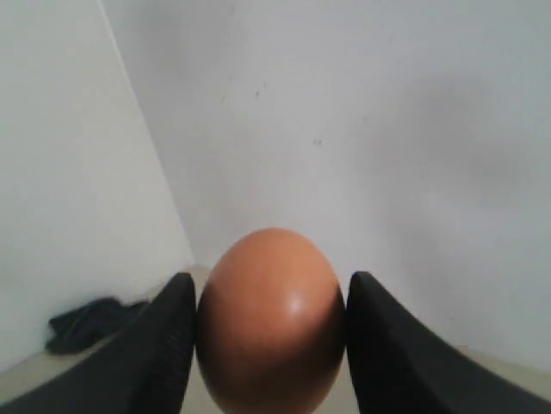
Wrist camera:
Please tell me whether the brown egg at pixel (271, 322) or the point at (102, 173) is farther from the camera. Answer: the point at (102, 173)
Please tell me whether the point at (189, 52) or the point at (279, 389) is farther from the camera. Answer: the point at (189, 52)
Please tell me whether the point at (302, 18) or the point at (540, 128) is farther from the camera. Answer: the point at (302, 18)
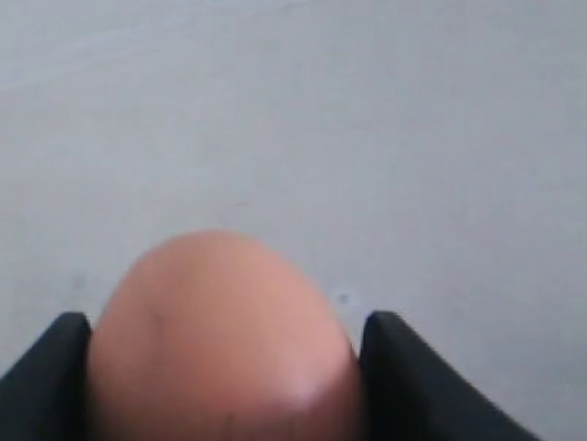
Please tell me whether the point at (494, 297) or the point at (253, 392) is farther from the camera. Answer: the point at (494, 297)
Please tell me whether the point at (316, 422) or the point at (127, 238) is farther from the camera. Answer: the point at (127, 238)
